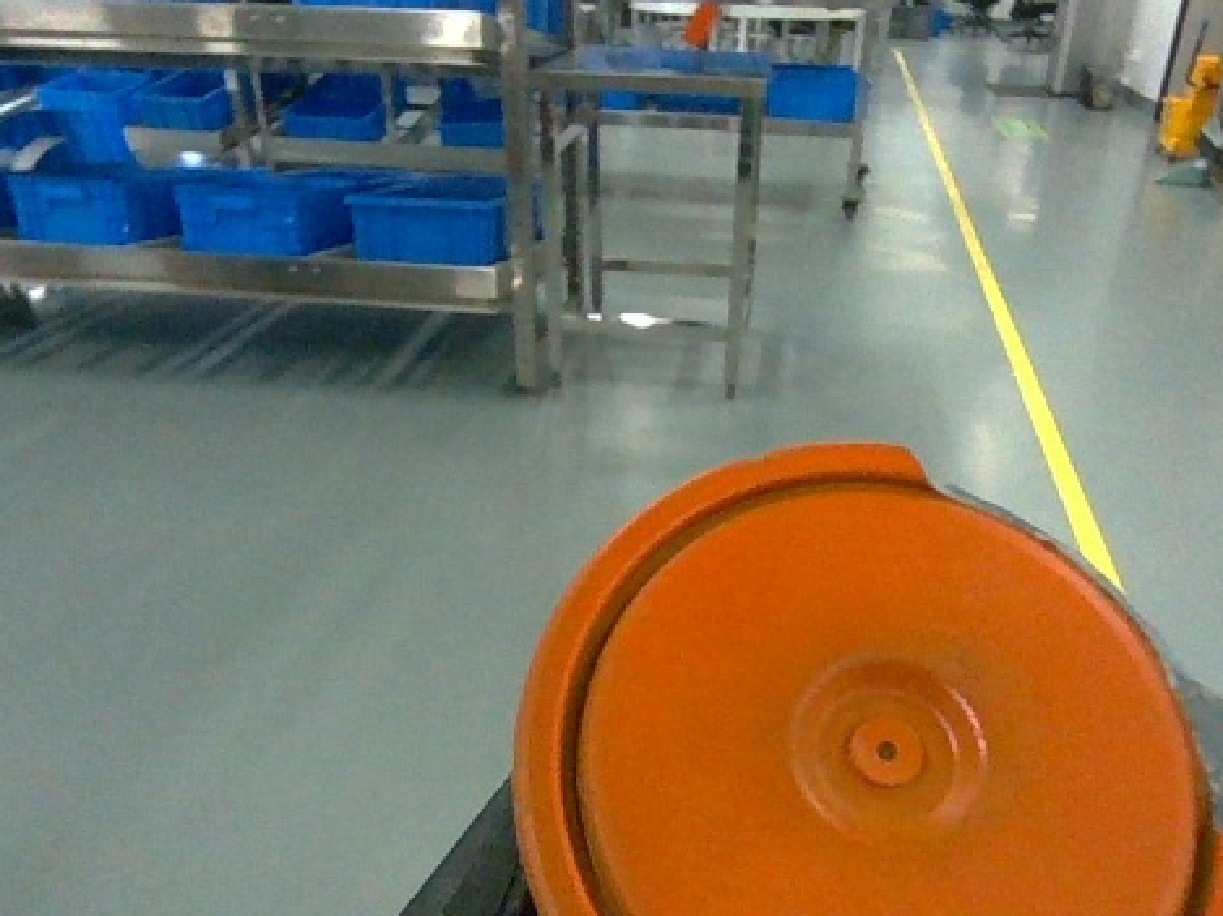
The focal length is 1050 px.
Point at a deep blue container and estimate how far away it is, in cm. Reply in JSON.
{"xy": [79, 207], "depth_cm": 247.2}
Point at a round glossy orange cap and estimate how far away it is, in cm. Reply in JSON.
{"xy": [885, 867], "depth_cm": 6.6}
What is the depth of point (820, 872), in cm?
6.6
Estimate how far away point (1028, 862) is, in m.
0.066
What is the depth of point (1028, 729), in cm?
6.8
